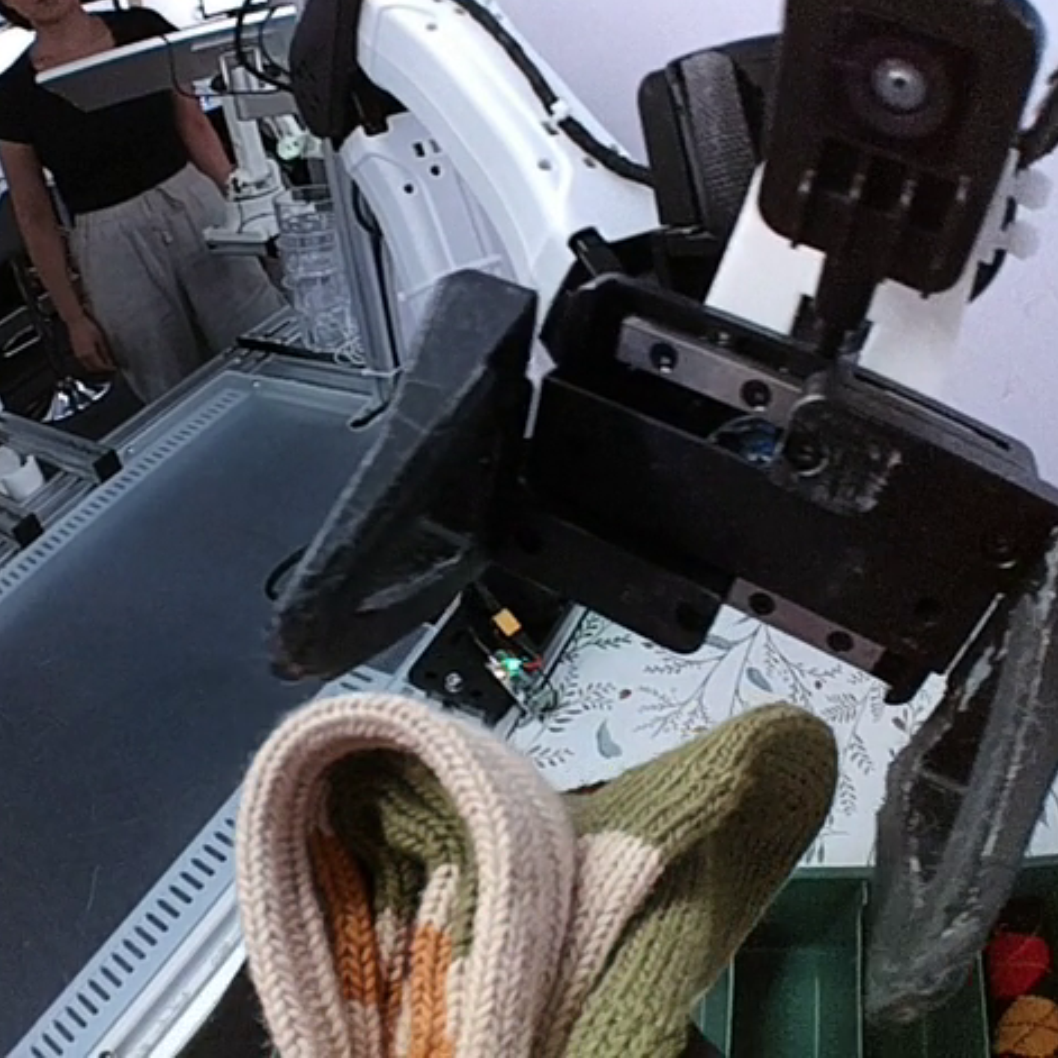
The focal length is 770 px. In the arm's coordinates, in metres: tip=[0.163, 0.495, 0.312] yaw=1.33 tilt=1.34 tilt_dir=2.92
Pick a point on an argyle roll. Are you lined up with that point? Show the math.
Argyle roll: at (441, 910)
Where the gripper would land if lowered straight down: (447, 906)
Offset right in the picture ~ 0.002 m
Offset up in the picture ~ -0.014 m
Picture right, in the arm's axes = (cos(yaw), sin(yaw)) = (cos(1.33), sin(1.33)) = (0.238, 0.971)
Picture up, in the arm's axes = (-sin(yaw), cos(yaw)) = (-0.971, 0.238)
Move = offset right * picture right + offset up * picture up = 0.002 * (0.238, 0.971) + (-0.014) * (-0.971, 0.238) = (0.014, -0.001) m
Goal = tip + move = (0.163, 0.495) + (0.014, -0.001) = (0.177, 0.494) m
Distance to move = sqrt(0.014**2 + (-0.001)**2) = 0.014 m
Lined up (within 0.02 m)? 0.014 < 0.02, so yes
